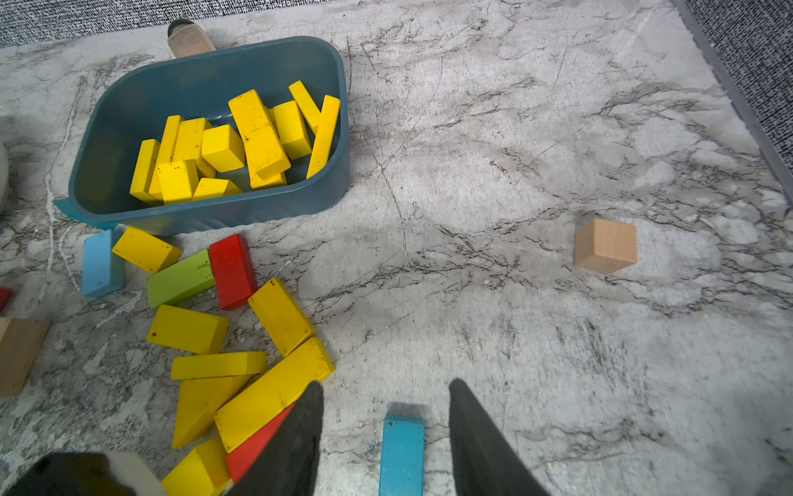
Q1. With the picture turned half a revolution, where would the gripper lie relative to the yellow block near (257, 405), right or left?
A1. Left

Q2. In photo terms, if a rope tied to the blue bin near (191, 87) is pulled rightwards, does the blue bin near (191, 87) move away from the centre or toward the centre?
A2. Toward the centre

